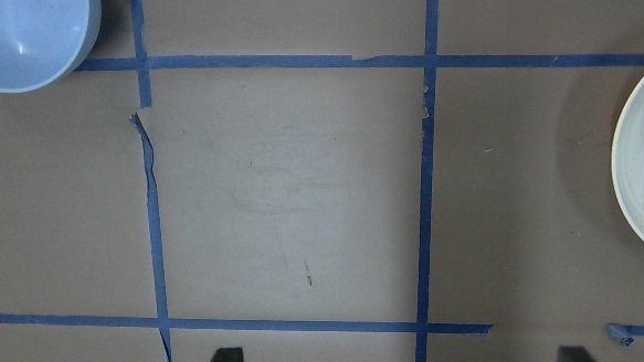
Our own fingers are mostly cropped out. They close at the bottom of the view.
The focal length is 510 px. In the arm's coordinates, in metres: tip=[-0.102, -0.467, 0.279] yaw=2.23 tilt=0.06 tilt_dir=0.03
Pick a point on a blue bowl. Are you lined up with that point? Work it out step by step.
Blue bowl: at (39, 4)
Spot straight below the gripper: (384, 189)
Error right in the image ≈ -0.278 m
Error up in the image ≈ 0.159 m
Image right, in the arm's axes = (cos(yaw), sin(yaw)) = (cos(2.23), sin(2.23)) = (-0.612, 0.790)
Image up, in the arm's axes = (-sin(yaw), cos(yaw)) = (-0.790, -0.612)
Move = error right × image right + error up × image up = -0.278 × (-0.612, 0.790) + 0.159 × (-0.790, -0.612) = (0.045, -0.317) m
Target = tip + move = (-0.102, -0.467) + (0.045, -0.317) = (-0.057, -0.784) m
Length of the move = √(0.045² + (-0.317)²) = 0.320 m
Lined up (within 0.02 m)? 0.320 ≥ 0.02, so no
